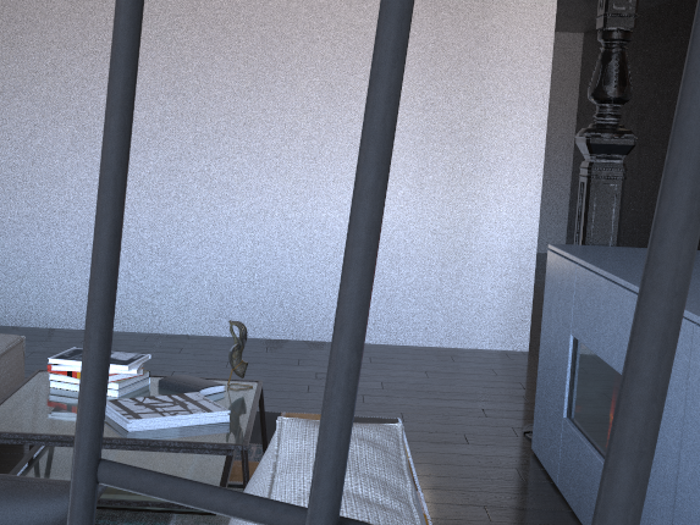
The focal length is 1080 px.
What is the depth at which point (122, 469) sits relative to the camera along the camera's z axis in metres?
0.45

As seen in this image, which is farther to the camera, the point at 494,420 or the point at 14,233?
the point at 14,233

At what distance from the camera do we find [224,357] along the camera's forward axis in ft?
19.2

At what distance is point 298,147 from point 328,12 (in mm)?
775

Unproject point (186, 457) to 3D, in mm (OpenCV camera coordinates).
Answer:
(-518, 617, 3384)

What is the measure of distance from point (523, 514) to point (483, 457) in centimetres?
64

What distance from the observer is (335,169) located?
6351 millimetres

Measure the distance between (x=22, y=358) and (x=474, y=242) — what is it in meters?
2.96

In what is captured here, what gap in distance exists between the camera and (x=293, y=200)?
6.36 meters

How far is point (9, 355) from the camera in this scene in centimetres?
418

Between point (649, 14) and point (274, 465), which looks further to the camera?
point (649, 14)

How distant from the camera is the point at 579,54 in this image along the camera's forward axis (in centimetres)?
1214

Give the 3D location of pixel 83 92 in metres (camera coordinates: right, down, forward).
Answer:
(-1.55, -0.99, 6.26)

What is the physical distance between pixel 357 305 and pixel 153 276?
241 inches

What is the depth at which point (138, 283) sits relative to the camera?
640 cm

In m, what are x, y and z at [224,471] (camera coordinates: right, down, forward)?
(-0.34, 0.56, 2.86)

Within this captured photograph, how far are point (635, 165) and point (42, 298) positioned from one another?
5.68 m

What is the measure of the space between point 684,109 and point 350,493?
5.00 feet

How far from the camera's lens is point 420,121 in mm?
6334

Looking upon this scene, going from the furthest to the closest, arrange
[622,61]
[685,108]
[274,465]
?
[622,61], [274,465], [685,108]

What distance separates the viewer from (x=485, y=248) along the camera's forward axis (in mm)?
6428

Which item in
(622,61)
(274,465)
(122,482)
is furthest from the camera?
(622,61)

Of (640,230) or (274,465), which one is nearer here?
(274,465)
